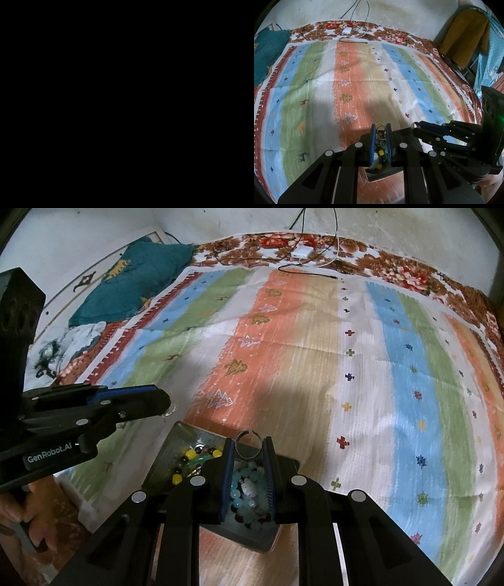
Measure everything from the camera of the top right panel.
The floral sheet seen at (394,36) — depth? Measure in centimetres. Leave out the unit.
76.6
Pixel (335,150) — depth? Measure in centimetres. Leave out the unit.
19.3
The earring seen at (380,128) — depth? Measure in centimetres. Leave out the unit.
12.6
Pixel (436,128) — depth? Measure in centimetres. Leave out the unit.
14.4
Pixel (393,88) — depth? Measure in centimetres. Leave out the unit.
38.1
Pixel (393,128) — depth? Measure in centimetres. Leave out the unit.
28.3
